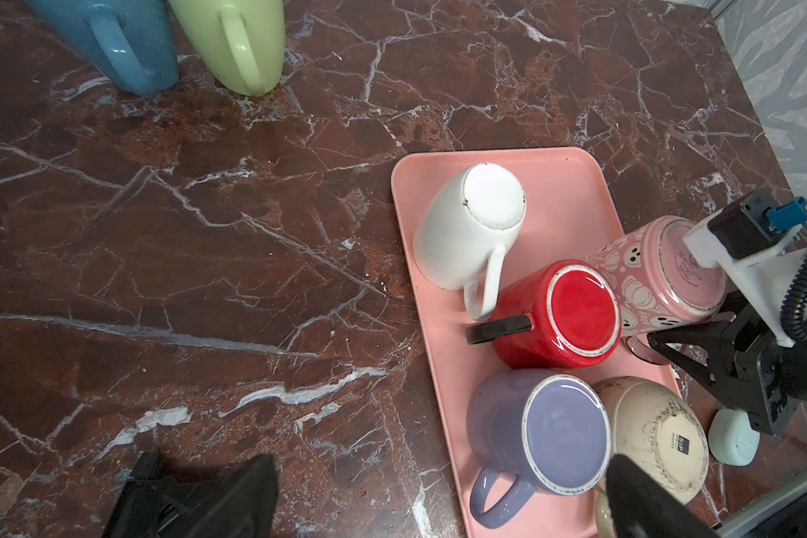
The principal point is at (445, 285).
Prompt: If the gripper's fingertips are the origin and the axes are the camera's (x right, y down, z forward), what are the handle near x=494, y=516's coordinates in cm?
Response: (3.5, 10.0, 13.9)

